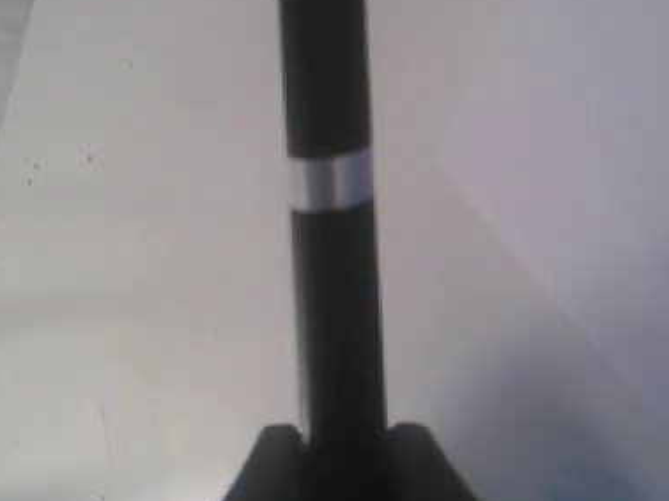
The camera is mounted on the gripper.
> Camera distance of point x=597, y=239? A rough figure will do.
159 mm.
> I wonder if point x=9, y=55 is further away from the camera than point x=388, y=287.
Yes.
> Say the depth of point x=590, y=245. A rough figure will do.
160 mm.
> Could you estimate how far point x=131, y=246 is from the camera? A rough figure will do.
387 mm.
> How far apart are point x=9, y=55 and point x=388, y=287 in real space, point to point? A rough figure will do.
605 mm.
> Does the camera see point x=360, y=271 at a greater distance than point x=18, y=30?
No.
